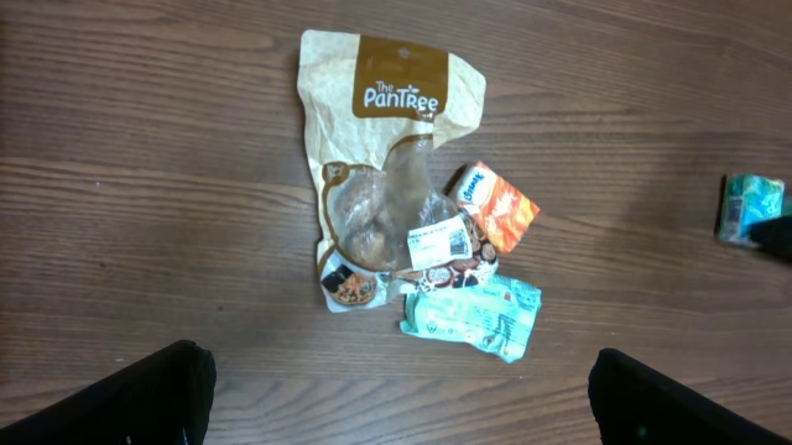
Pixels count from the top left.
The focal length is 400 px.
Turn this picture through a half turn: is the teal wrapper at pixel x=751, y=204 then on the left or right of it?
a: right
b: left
b: left
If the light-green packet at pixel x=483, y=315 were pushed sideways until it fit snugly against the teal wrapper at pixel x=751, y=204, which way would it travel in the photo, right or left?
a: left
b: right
b: right
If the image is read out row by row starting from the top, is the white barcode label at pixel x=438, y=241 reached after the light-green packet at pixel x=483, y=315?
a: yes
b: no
b: no
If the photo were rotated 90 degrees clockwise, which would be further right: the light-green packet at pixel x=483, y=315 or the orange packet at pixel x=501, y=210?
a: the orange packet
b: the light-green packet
a: the orange packet
